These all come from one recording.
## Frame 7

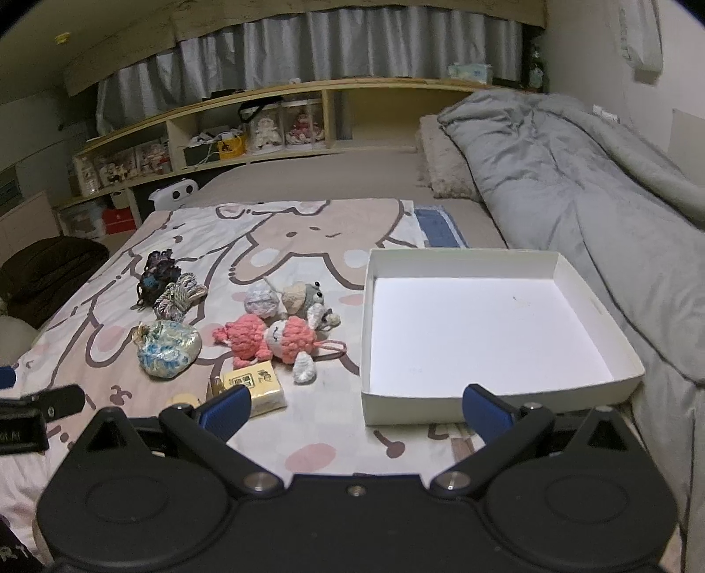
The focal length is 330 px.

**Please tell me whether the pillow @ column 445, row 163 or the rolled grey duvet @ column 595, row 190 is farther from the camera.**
The pillow

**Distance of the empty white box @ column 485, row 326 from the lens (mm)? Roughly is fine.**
Around 406mm

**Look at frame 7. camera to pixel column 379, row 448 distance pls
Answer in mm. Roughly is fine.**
Around 279mm

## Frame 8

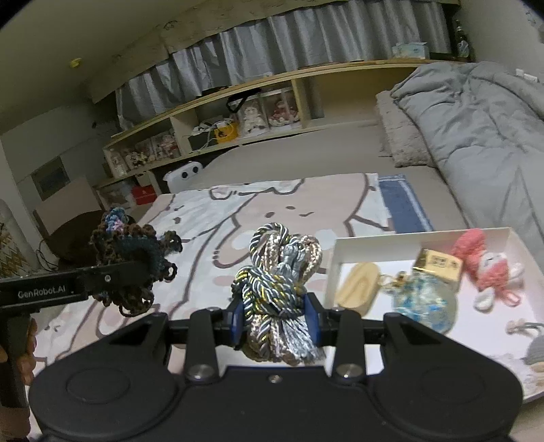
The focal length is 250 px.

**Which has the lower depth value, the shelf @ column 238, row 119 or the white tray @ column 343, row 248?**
The white tray

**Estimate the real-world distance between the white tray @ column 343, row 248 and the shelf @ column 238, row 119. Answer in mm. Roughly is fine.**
Around 1169mm

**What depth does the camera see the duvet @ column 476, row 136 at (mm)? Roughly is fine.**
Around 441mm

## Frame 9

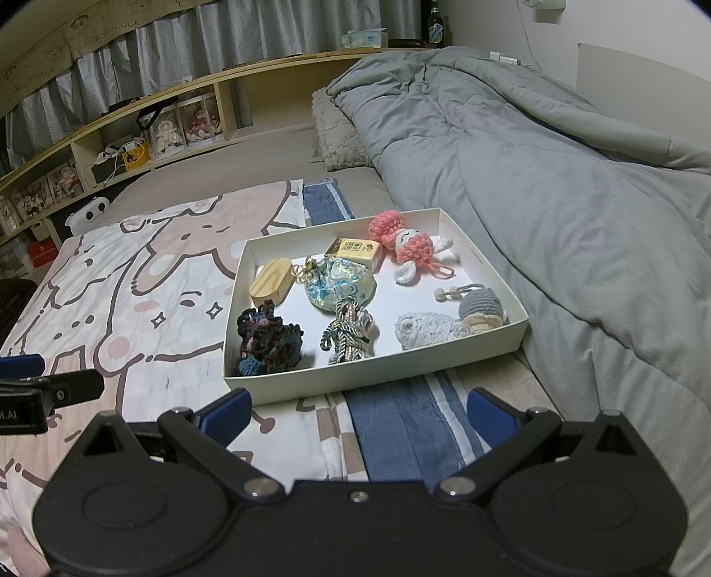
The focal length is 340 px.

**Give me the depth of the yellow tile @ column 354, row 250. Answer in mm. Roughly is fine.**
Around 480mm

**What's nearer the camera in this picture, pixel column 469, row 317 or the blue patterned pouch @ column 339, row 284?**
Pixel column 469, row 317

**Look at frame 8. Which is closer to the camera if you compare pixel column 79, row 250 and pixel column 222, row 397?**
Pixel column 222, row 397

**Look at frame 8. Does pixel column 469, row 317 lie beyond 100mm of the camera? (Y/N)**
Y

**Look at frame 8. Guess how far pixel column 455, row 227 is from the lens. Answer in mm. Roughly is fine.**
Around 419mm

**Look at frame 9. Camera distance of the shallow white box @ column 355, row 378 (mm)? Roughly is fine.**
Around 316mm

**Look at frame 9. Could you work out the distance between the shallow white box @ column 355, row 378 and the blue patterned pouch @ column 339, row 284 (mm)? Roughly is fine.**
Around 135mm

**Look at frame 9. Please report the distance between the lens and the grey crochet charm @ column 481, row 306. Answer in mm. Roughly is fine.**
Around 339mm

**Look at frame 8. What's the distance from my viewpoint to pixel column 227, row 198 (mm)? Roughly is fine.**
Around 715mm

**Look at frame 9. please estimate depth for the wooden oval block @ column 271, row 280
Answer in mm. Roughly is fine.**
Around 451mm

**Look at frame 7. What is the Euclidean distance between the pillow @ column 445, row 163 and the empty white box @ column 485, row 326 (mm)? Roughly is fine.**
Around 629mm

